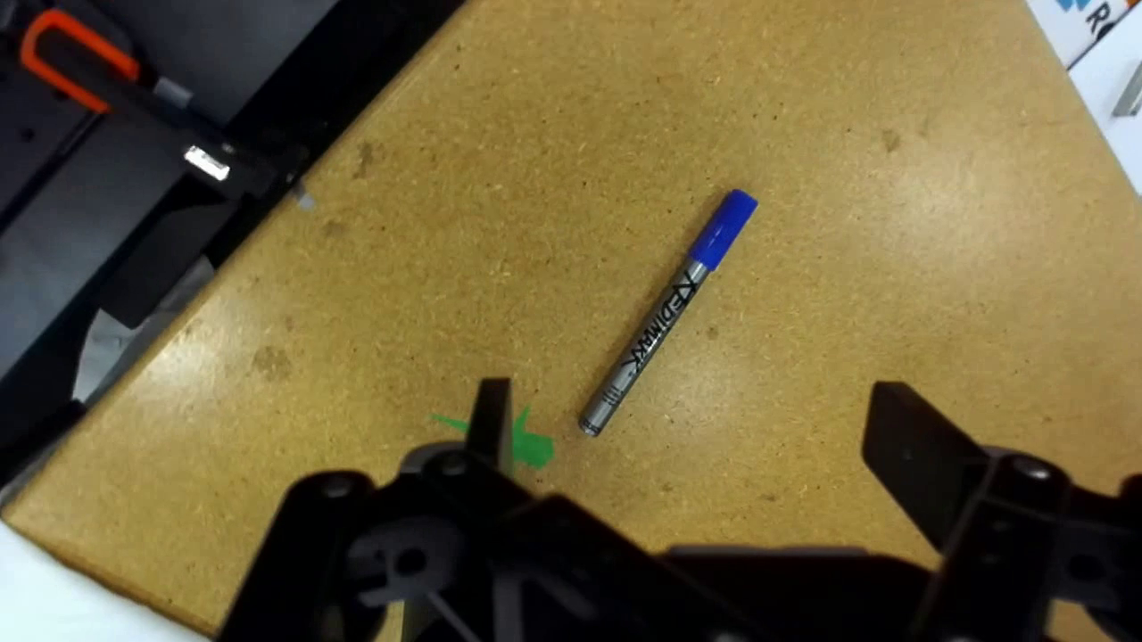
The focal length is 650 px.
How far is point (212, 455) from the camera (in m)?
0.369
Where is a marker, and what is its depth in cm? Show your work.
Position in the image: (711, 246)
Opposite edges: (587, 432), (746, 193)
Span in pixels = √((746 − 587)² + (432 − 193)²) = 287 px
True span ≈ 17.0 cm
Depth = focal length × true span ÷ span in pixels = 650 × 17.0 ÷ 287 = 38.5 cm
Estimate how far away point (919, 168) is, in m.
0.410
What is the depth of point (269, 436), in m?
0.372
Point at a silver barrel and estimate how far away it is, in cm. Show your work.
Position in the image: (680, 292)
Opposite edges: (584, 432), (699, 263)
Span in pixels = √((699 − 584)² + (432 − 263)²) = 204 px
True span ≈ 12.2 cm
Depth = focal length × true span ÷ span in pixels = 650 × 12.2 ÷ 204 = 38.9 cm
